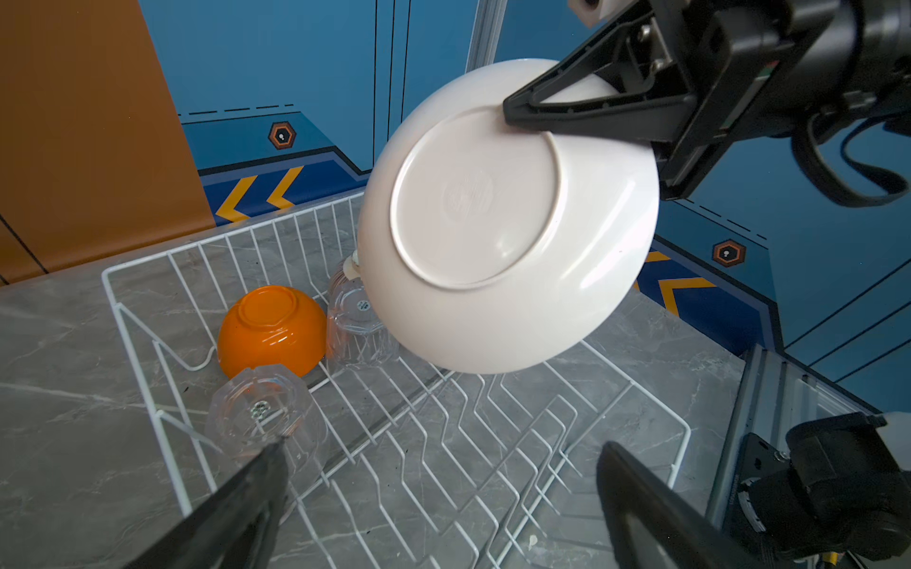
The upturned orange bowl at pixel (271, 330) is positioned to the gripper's left.
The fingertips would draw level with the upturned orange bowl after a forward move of 206 millimetres.
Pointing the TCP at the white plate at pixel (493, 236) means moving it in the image up.
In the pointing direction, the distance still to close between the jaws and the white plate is 96 millimetres.
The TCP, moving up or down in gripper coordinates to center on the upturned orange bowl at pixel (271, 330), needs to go 99 millimetres down.
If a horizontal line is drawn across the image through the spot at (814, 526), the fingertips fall above it.
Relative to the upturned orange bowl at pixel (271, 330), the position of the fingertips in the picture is lower.
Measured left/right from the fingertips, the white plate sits 27 millimetres right.
